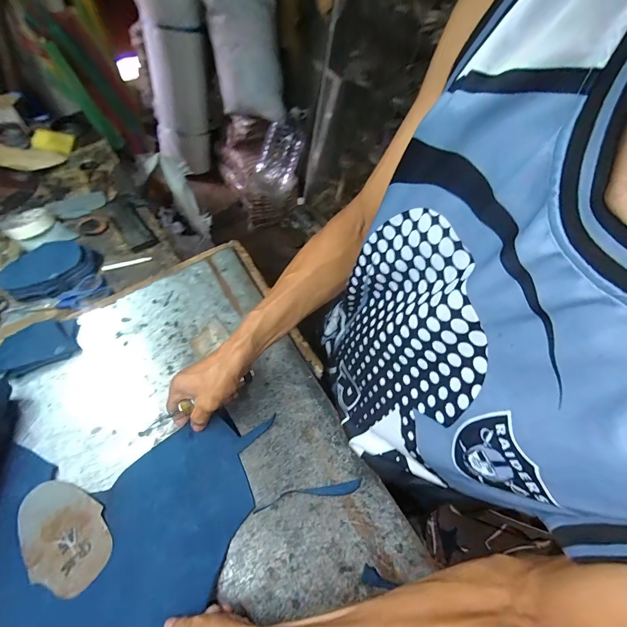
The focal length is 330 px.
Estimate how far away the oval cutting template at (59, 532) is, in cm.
39.2
